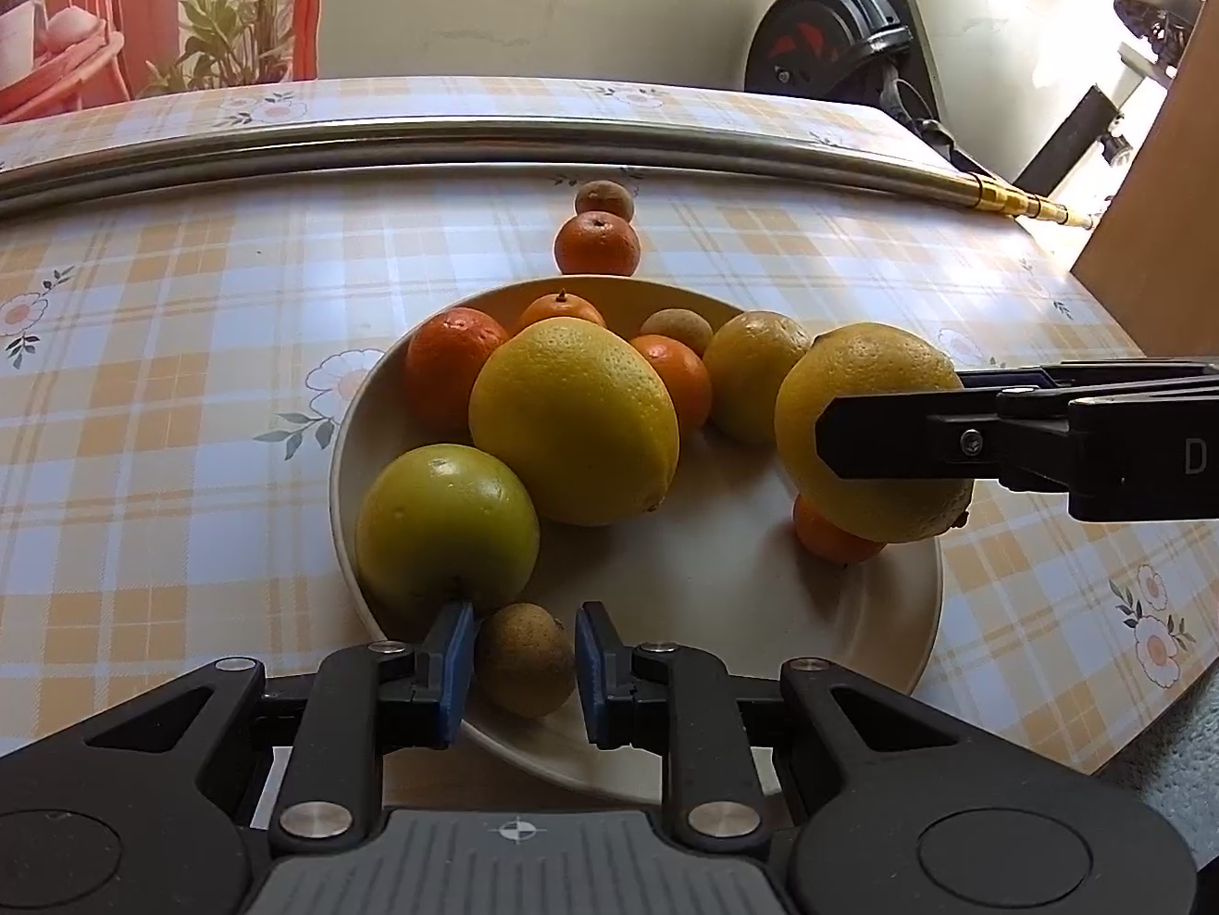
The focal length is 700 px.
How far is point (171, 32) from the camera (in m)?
0.735
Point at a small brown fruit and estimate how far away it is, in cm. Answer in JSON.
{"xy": [526, 660], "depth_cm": 15.4}
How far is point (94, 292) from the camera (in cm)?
27.2
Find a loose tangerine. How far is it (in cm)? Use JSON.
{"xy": [598, 242], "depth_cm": 28.8}
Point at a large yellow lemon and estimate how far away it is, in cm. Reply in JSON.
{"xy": [863, 360], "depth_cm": 15.6}
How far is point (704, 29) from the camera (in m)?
1.370
